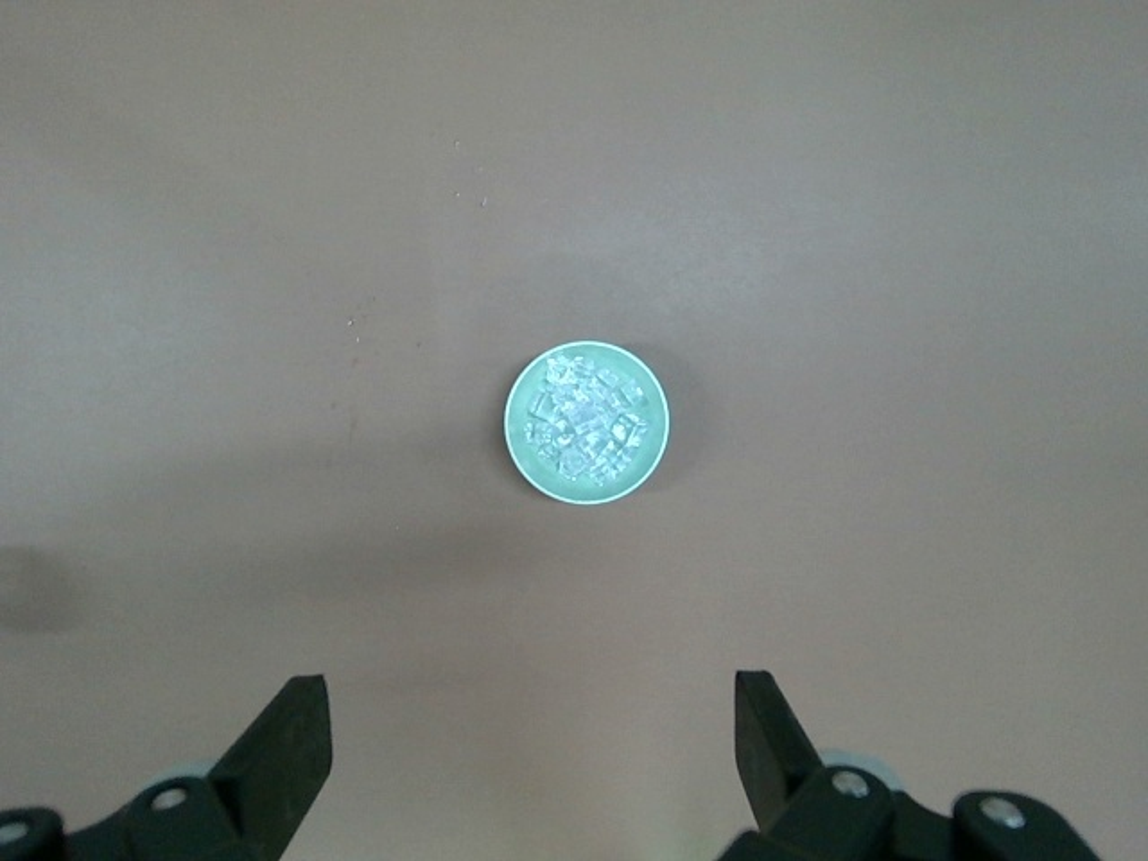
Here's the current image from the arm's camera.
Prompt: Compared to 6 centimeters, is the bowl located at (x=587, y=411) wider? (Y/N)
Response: Y.

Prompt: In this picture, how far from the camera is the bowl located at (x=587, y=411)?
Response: 59.1 centimeters.

